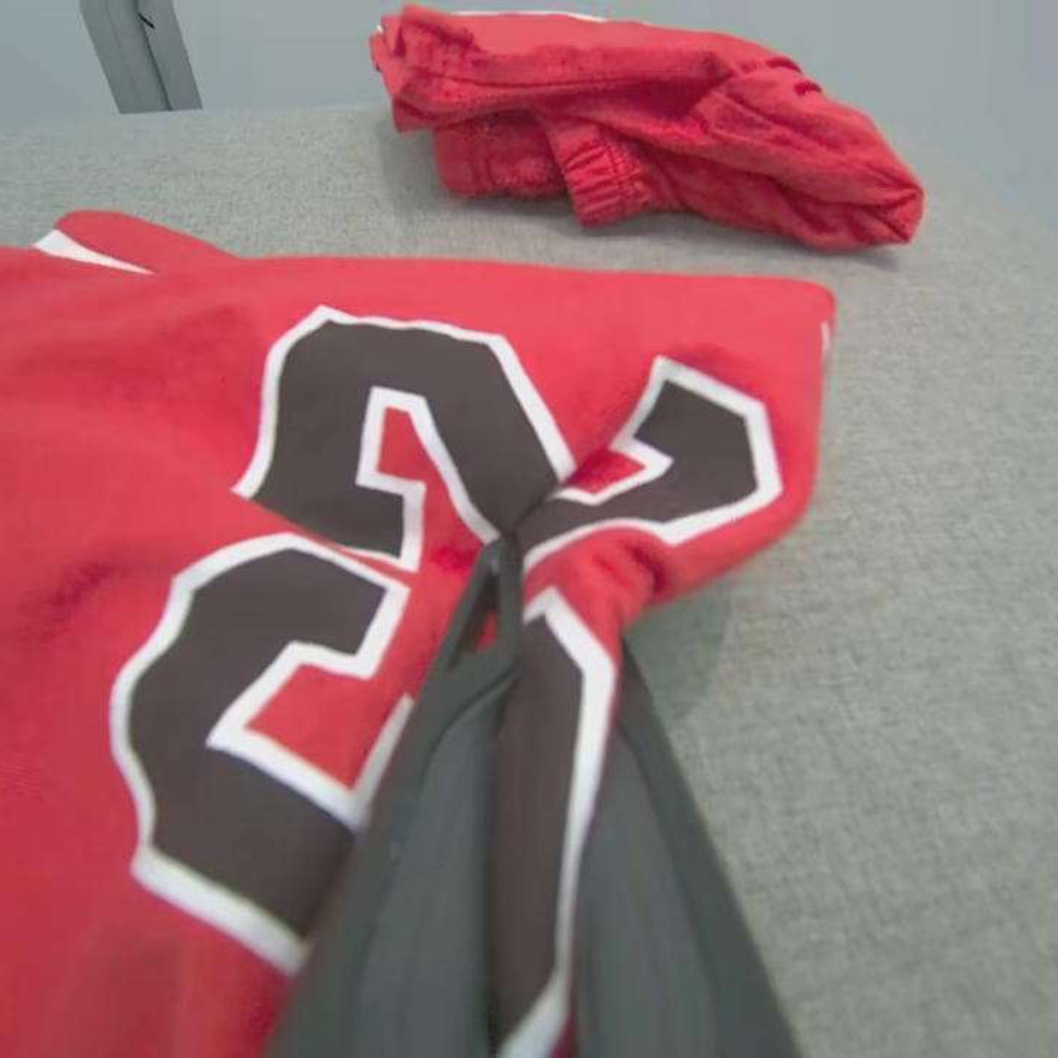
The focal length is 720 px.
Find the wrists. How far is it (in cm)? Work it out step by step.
Location: (634, 116)
Opposite edges: (389, 100), (893, 153)
Span in the image = √((893 - 389)² + (153 - 100)²) = 507 px
Real span ≈ 14.4 cm
Depth = focal length · real span / span in the image = 720 · 14.4 / 507 = 20.4 cm
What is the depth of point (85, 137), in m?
0.274
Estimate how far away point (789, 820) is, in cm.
11.5
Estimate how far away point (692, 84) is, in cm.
19.3
